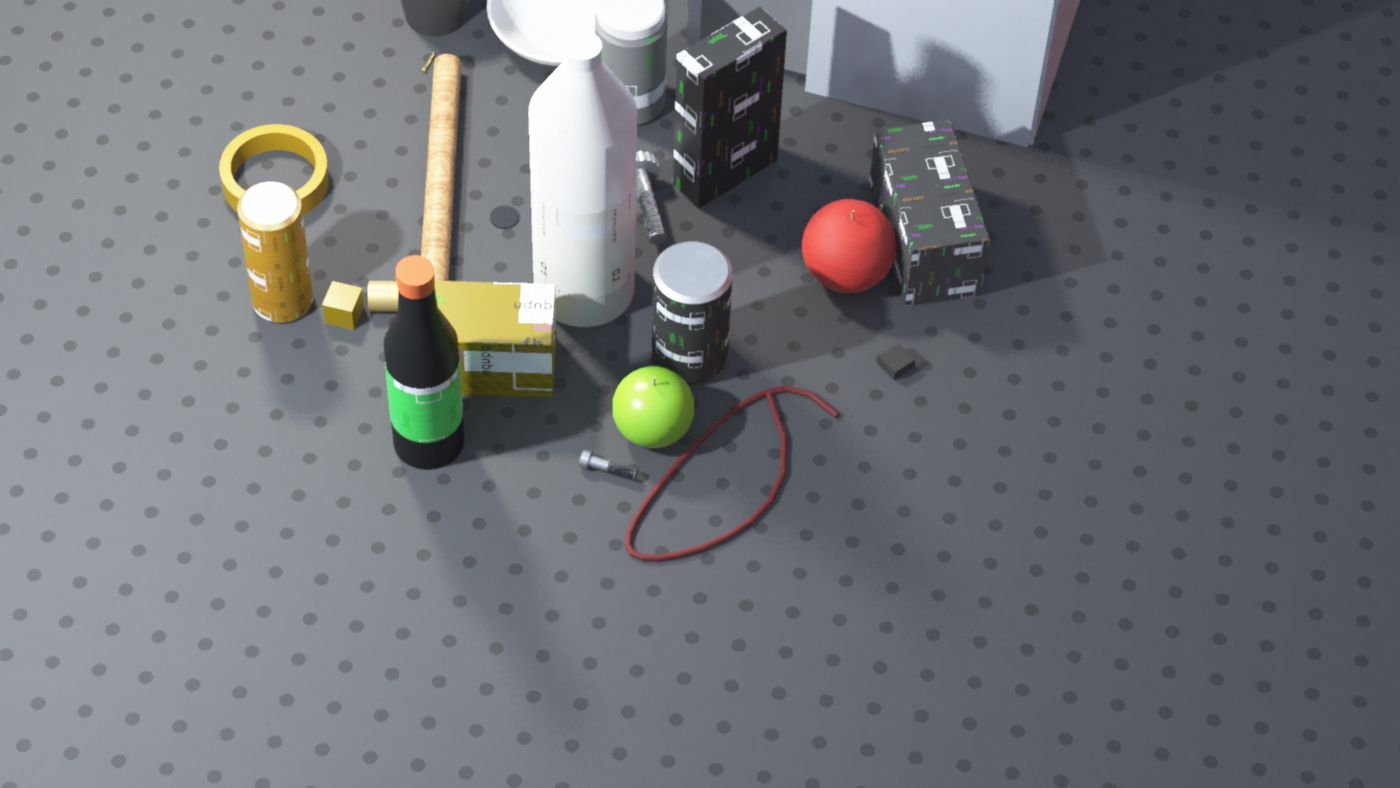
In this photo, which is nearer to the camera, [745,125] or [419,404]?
[419,404]

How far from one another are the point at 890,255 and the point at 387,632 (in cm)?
55.1

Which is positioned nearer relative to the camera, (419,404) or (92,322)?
(419,404)

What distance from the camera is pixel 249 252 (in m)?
2.488

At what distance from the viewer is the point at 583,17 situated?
2775mm

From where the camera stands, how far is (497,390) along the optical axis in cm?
251.2

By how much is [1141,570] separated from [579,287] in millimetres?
530

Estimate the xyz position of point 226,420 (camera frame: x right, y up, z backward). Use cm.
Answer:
(-40.0, -2.2, -249.7)

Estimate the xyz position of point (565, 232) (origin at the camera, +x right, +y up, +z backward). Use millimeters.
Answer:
(-112, 135, -2464)

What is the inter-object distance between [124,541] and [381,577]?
0.215 metres

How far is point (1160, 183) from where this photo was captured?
2680mm

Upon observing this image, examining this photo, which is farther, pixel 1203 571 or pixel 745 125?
pixel 745 125

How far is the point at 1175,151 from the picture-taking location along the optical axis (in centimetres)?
270.3

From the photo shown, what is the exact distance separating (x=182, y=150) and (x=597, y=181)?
0.467 m

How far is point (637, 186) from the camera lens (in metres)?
2.630

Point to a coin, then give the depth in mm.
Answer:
(504, 217), 2633 mm

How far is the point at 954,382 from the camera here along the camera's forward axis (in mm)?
2542

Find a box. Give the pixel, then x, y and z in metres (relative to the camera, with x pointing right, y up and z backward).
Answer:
(728, 106), at (0.025, 0.249, -2.562)

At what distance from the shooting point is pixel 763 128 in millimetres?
2627
